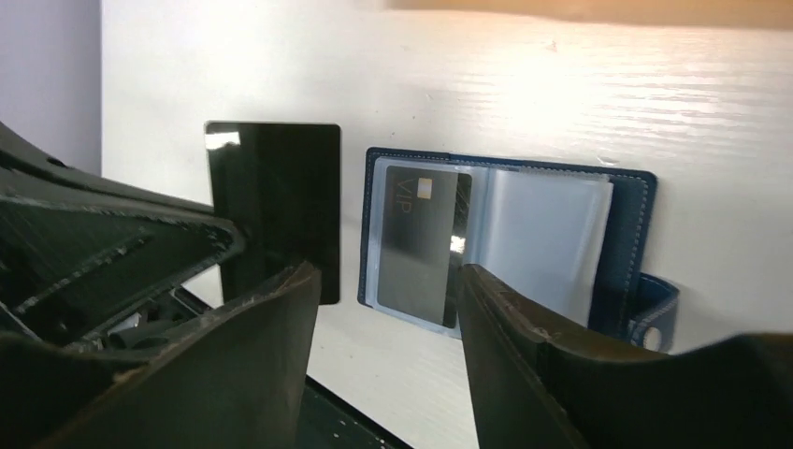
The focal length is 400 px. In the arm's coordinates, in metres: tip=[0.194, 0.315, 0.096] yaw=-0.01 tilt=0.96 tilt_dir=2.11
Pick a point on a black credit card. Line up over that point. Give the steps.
Black credit card: pixel (273, 207)
Where the gripper would land: (477, 246)
Error right in the picture: about -0.055 m
Error up in the picture: about 0.022 m
Picture right, in the arm's axes = (cos(yaw), sin(yaw)) = (cos(-0.01), sin(-0.01)) = (1.000, -0.010)
Picture up, in the arm's axes = (-sin(yaw), cos(yaw)) = (0.010, 1.000)
Move = error right * picture right + error up * picture up = -0.055 * (1.000, -0.010) + 0.022 * (0.010, 1.000) = (-0.055, 0.023) m
Target = tip + move = (0.194, 0.315) + (-0.055, 0.023) = (0.139, 0.338) m
Length of the move = sqrt((-0.055)^2 + 0.023^2) = 0.060 m
Lined up before moving (within 0.02 m)? 0.060 >= 0.02, so no
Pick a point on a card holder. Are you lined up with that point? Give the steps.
Card holder: pixel (627, 235)
Where the gripper would land: (477, 246)
Error right in the picture: about 0.068 m
Error up in the picture: about 0.011 m
Picture right, in the arm's axes = (cos(yaw), sin(yaw)) = (cos(-0.01), sin(-0.01)) = (1.000, -0.010)
Picture up, in the arm's axes = (-sin(yaw), cos(yaw)) = (0.010, 1.000)
Move = error right * picture right + error up * picture up = 0.068 * (1.000, -0.010) + 0.011 * (0.010, 1.000) = (0.068, 0.010) m
Target = tip + move = (0.194, 0.315) + (0.068, 0.010) = (0.262, 0.325) m
Length of the move = sqrt(0.068^2 + 0.010^2) = 0.069 m
Lined up (within 0.02 m)? 0.069 >= 0.02, so no
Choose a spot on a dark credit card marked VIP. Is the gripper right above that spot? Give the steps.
Dark credit card marked VIP: pixel (416, 243)
Where the gripper would land: (477, 246)
Error right in the picture: about -0.037 m
Error up in the picture: about -0.002 m
Picture right, in the arm's axes = (cos(yaw), sin(yaw)) = (cos(-0.01), sin(-0.01)) = (1.000, -0.010)
Picture up, in the arm's axes = (-sin(yaw), cos(yaw)) = (0.010, 1.000)
Move = error right * picture right + error up * picture up = -0.037 * (1.000, -0.010) + (-0.002) * (0.010, 1.000) = (-0.037, -0.002) m
Target = tip + move = (0.194, 0.315) + (-0.037, -0.002) = (0.157, 0.313) m
Length of the move = sqrt((-0.037)^2 + (-0.002)^2) = 0.037 m
Lined up (within 0.02 m)? 0.037 >= 0.02, so no
